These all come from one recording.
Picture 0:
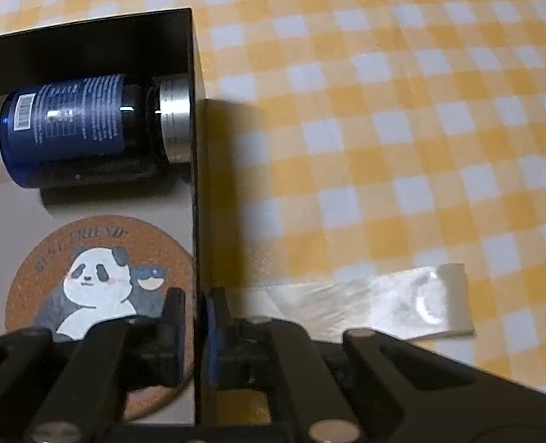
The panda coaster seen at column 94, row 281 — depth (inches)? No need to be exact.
Roughly 8 inches.
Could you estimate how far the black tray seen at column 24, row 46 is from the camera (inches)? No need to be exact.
It's 8 inches away.
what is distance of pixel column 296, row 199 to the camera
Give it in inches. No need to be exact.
Around 9 inches.
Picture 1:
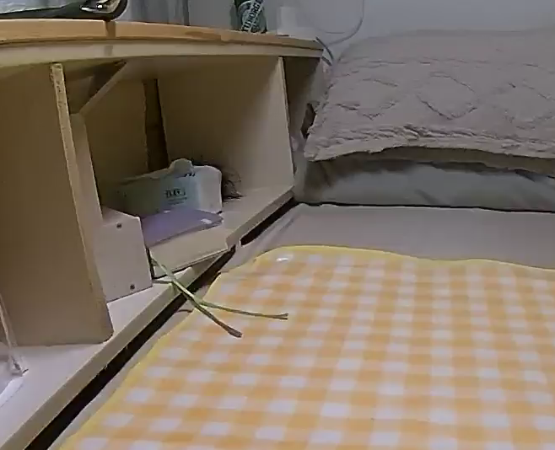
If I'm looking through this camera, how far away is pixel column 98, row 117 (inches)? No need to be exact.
It's about 40 inches away.
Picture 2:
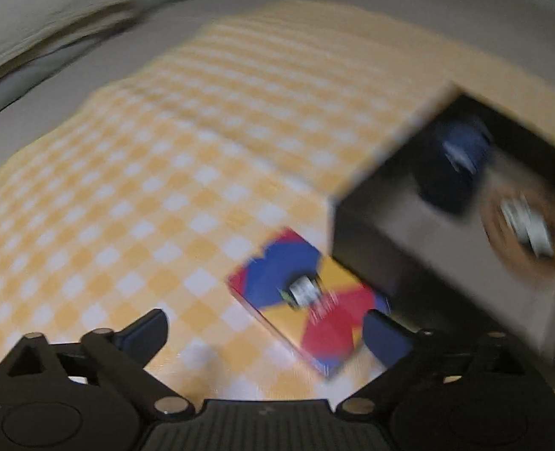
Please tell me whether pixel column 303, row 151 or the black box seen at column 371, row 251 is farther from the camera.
My answer is pixel column 303, row 151.
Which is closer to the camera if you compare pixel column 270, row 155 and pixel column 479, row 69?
Pixel column 270, row 155 is closest.
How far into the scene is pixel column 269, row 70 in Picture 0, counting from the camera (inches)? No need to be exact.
It's 10 inches away.
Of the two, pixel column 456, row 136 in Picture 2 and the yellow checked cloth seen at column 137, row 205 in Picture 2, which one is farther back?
The farther one is the yellow checked cloth seen at column 137, row 205 in Picture 2.
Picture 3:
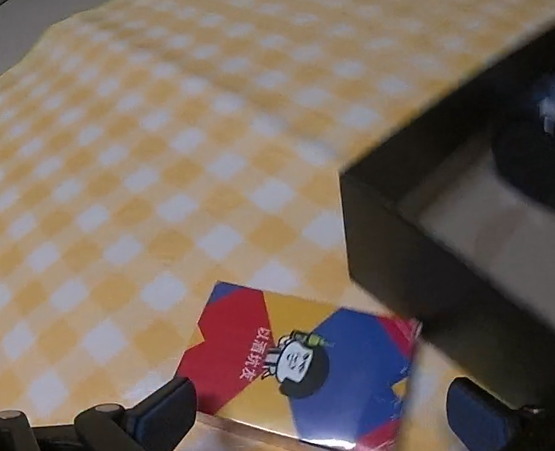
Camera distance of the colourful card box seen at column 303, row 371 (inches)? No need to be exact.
Maybe 6 inches.
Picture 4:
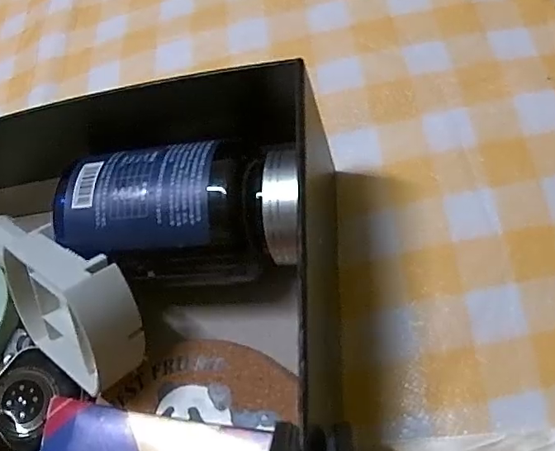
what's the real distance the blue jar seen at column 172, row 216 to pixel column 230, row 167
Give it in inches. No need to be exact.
I'd say 1 inch.
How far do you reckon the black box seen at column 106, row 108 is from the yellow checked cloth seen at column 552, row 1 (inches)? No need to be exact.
8 inches or so.
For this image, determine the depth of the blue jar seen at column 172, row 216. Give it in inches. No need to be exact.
That's 8 inches.
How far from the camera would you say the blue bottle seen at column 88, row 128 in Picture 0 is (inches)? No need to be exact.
I'd say 8 inches.
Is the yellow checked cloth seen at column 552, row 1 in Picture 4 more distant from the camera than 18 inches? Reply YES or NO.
NO
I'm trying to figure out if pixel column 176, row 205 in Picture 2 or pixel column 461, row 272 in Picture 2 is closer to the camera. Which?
Pixel column 461, row 272 in Picture 2 is nearer the lens.
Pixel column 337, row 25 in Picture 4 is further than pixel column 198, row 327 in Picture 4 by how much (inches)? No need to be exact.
By about 2 inches.
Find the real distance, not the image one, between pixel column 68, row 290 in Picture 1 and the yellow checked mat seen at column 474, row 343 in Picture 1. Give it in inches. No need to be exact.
Roughly 15 inches in a straight line.
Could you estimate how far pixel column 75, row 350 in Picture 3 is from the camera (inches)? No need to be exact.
It's roughly 8 inches from the lens.
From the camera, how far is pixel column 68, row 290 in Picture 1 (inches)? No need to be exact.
The camera is 21 inches from pixel column 68, row 290 in Picture 1.
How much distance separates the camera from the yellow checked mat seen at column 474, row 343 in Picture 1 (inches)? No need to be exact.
22 inches or so.
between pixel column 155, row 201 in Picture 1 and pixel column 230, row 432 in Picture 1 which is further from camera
I'd go with pixel column 155, row 201 in Picture 1.
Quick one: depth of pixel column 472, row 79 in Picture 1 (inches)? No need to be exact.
Roughly 42 inches.
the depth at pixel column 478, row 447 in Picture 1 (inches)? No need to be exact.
About 15 inches from the camera.
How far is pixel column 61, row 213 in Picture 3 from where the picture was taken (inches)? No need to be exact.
Roughly 11 inches.
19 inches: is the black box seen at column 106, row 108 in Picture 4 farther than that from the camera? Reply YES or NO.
NO
